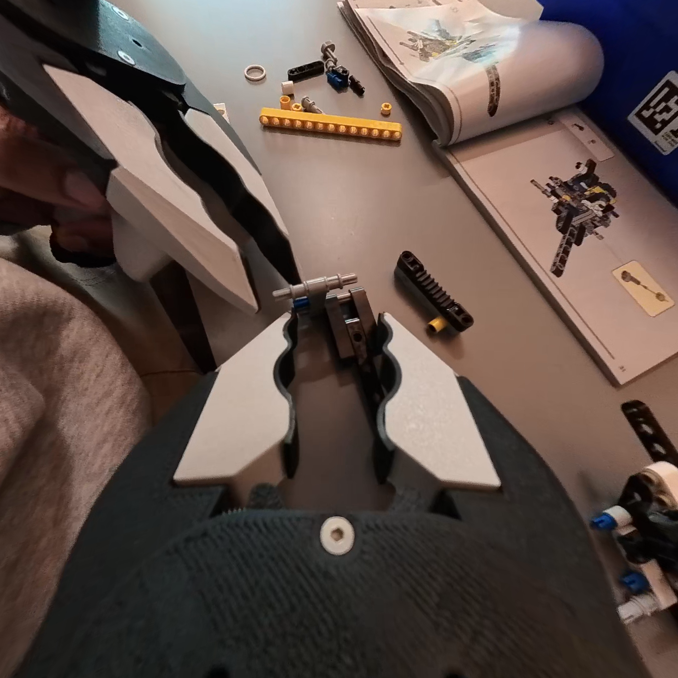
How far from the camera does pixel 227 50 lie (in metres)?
0.23

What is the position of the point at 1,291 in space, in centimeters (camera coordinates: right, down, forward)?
(-12.5, -1.8, 10.5)

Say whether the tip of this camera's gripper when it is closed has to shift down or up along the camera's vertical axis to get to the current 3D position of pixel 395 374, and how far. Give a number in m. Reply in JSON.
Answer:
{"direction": "down", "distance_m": 0.026}

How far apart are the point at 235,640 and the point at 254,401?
50mm

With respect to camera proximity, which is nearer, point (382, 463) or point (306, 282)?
point (382, 463)

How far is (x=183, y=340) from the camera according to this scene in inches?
7.72

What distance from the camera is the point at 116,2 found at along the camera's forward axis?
0.800 ft

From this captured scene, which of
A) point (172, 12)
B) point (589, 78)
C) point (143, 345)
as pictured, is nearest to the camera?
point (143, 345)

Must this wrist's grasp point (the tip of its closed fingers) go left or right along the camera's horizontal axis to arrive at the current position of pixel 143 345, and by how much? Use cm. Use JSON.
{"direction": "left", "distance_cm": 12.6}

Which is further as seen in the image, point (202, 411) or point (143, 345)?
point (143, 345)

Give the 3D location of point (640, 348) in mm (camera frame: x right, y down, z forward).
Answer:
(174, 5, 164)

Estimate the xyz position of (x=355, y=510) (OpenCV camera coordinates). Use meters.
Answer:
(0.008, 0.081, 0.135)

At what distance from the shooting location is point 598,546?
0.14 meters

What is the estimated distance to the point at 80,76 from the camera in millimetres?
101

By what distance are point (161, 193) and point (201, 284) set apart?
0.07 metres

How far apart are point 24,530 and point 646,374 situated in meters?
0.30

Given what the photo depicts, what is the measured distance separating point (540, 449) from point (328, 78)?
295mm

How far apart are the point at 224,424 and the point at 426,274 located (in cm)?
13.1

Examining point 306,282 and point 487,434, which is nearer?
point 487,434

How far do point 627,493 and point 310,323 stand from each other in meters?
0.17

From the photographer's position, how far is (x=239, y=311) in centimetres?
16.3

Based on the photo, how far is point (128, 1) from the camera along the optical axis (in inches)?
9.64

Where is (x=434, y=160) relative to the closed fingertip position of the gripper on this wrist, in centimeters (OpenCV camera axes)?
(6.9, -11.5, 5.4)

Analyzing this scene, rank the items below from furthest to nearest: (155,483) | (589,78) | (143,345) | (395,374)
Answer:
1. (589,78)
2. (143,345)
3. (395,374)
4. (155,483)

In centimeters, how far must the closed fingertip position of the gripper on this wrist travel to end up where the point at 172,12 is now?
31.4

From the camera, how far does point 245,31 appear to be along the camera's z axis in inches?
9.48

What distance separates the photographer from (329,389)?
5.99 inches
